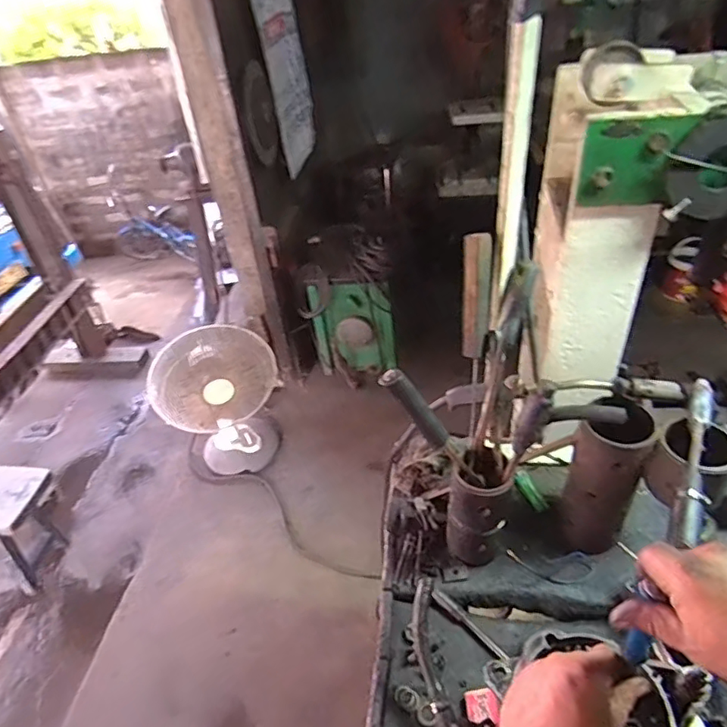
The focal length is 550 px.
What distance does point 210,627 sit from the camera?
1632 mm

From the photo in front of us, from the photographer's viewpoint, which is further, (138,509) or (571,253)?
(138,509)

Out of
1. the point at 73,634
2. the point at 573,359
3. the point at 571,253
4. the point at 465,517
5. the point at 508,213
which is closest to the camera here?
the point at 508,213

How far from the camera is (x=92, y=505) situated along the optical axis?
2350 mm

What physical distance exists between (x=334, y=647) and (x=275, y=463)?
0.824 meters

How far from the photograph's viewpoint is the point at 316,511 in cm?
198.8

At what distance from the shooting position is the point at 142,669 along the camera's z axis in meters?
1.561

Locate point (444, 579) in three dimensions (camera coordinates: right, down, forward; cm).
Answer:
(11.6, 31.1, 79.2)

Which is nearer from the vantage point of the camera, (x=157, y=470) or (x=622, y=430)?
(x=622, y=430)

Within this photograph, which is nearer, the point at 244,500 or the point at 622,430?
the point at 622,430

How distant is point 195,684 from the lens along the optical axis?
1513 millimetres

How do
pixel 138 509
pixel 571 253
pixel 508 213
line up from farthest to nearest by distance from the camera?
1. pixel 138 509
2. pixel 571 253
3. pixel 508 213

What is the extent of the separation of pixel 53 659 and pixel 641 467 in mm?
2048

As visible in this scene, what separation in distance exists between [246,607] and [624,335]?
133.4cm

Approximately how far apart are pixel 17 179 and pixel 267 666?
7.473ft

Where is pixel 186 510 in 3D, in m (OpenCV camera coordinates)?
(-0.650, 0.541, 2.024)

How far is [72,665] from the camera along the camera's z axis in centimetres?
189.2

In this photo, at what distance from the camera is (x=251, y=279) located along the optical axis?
2.143 m

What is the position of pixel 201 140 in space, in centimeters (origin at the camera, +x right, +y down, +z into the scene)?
(-53.8, -74.2, 183.2)

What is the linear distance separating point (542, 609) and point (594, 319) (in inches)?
18.79

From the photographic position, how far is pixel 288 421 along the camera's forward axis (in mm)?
2373

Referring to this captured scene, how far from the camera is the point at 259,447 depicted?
219.6cm

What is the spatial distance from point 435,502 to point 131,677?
3.986 feet
